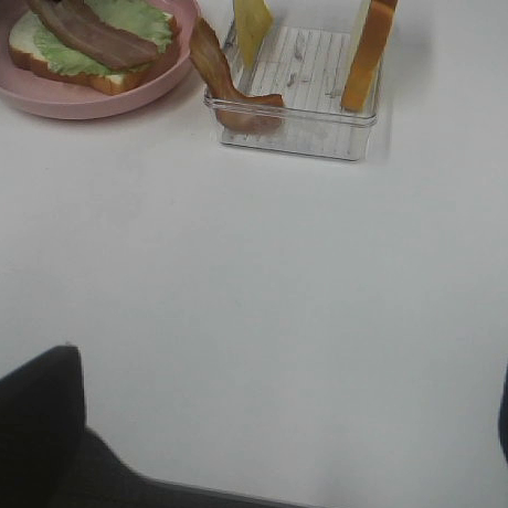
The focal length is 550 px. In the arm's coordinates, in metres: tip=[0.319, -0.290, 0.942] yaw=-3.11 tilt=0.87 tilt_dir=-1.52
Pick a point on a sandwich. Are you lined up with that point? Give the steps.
Sandwich: at (106, 46)
Where the gripper would land, going straight down: (299, 487)
Gap right in the image ≈ -0.160 m
Gap up in the image ≈ 0.347 m
Image right, in the arm's axes = (cos(yaw), sin(yaw)) = (cos(-3.11), sin(-3.11)) = (-1.000, -0.032)
Image up, in the arm's axes = (-sin(yaw), cos(yaw)) = (0.032, -1.000)
Move = gap right × image right + gap up × image up = -0.160 × (-1.000, -0.032) + 0.347 × (0.032, -1.000) = (0.171, -0.342) m
Target = tip + move = (0.319, -0.290) + (0.171, -0.342) = (0.490, -0.632) m
Length of the move = √(0.171² + (-0.342)²) = 0.382 m
Lined up (within 0.02 m)? 0.382 ≥ 0.02, so no
